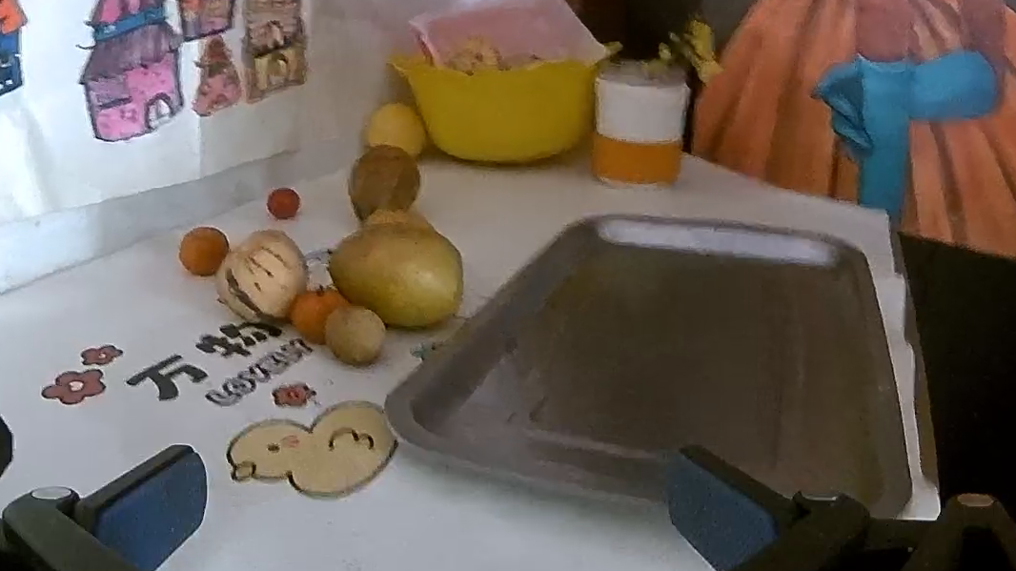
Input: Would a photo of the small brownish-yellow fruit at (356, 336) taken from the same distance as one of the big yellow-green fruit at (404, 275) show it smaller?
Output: yes
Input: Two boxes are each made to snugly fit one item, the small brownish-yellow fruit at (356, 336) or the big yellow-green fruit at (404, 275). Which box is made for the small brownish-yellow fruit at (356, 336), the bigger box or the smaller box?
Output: the smaller box
